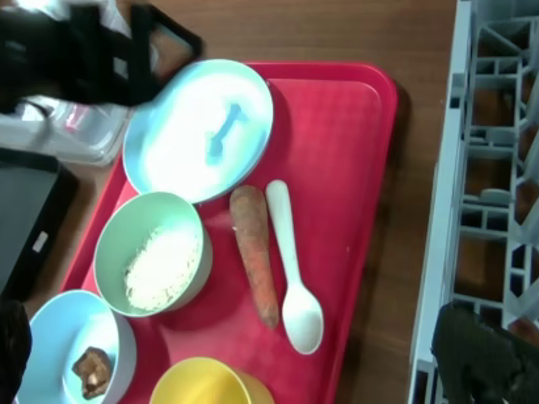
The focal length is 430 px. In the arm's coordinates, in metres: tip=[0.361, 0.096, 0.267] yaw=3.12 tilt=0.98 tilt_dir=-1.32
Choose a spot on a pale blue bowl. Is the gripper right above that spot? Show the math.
Pale blue bowl: pixel (74, 324)
Going straight down, the gripper lands at: (366, 375)
Offset right in the picture ≈ -0.275 m
Offset up in the picture ≈ 0.047 m
Picture right, in the arm's axes = (cos(yaw), sin(yaw)) = (cos(3.12), sin(3.12)) = (-1.000, 0.022)
Picture up, in the arm's axes = (-sin(yaw), cos(yaw)) = (-0.022, -1.000)
Move = offset right · picture right + offset up · picture up = -0.275 · (-1.000, 0.022) + 0.047 · (-0.022, -1.000) = (0.274, -0.053) m
New position = tip + move = (0.361, 0.096) + (0.274, -0.053) = (0.635, 0.043) m
Length of the move = √(0.274² + (-0.053)²) = 0.279 m
Lined up (within 0.02 m)? 0.279 ≥ 0.02, so no
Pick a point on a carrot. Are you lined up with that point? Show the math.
Carrot: pixel (249, 207)
Going straight down, the gripper lands at: (366, 375)
Offset right in the picture ≈ -0.081 m
Offset up in the picture ≈ 0.137 m
Picture right, in the arm's axes = (cos(yaw), sin(yaw)) = (cos(3.12), sin(3.12)) = (-1.000, 0.022)
Picture up, in the arm's axes = (-sin(yaw), cos(yaw)) = (-0.022, -1.000)
Move = offset right · picture right + offset up · picture up = -0.081 · (-1.000, 0.022) + 0.137 · (-0.022, -1.000) = (0.078, -0.139) m
New position = tip + move = (0.361, 0.096) + (0.078, -0.139) = (0.439, -0.043) m
Length of the move = √(0.078² + (-0.139)²) = 0.159 m
Lined up (within 0.02 m)? 0.159 ≥ 0.02, so no
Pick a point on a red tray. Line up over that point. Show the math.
Red tray: pixel (324, 156)
Going straight down, the gripper lands at: (366, 375)
Offset right in the picture ≈ -0.013 m
Offset up in the picture ≈ 0.192 m
Picture right, in the arm's axes = (cos(yaw), sin(yaw)) = (cos(3.12), sin(3.12)) = (-1.000, 0.022)
Picture up, in the arm's axes = (-sin(yaw), cos(yaw)) = (-0.022, -1.000)
Move = offset right · picture right + offset up · picture up = -0.013 · (-1.000, 0.022) + 0.192 · (-0.022, -1.000) = (0.009, -0.192) m
New position = tip + move = (0.361, 0.096) + (0.009, -0.192) = (0.370, -0.096) m
Length of the move = √(0.009² + (-0.192)²) = 0.192 m
Already lined up (within 0.02 m)? 0.192 ≥ 0.02, so no
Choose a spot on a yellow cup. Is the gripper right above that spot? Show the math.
Yellow cup: pixel (199, 382)
Going straight down, the gripper lands at: (366, 375)
Offset right in the picture ≈ -0.112 m
Offset up in the picture ≈ -0.005 m
Picture right, in the arm's axes = (cos(yaw), sin(yaw)) = (cos(3.12), sin(3.12)) = (-1.000, 0.022)
Picture up, in the arm's axes = (-sin(yaw), cos(yaw)) = (-0.022, -1.000)
Move = offset right · picture right + offset up · picture up = -0.112 · (-1.000, 0.022) + (-0.005) · (-0.022, -1.000) = (0.112, 0.003) m
New position = tip + move = (0.361, 0.096) + (0.112, 0.003) = (0.473, 0.099) m
Length of the move = √(0.112² + 0.003²) = 0.112 m
Lined up (within 0.02 m)? 0.112 ≥ 0.02, so no
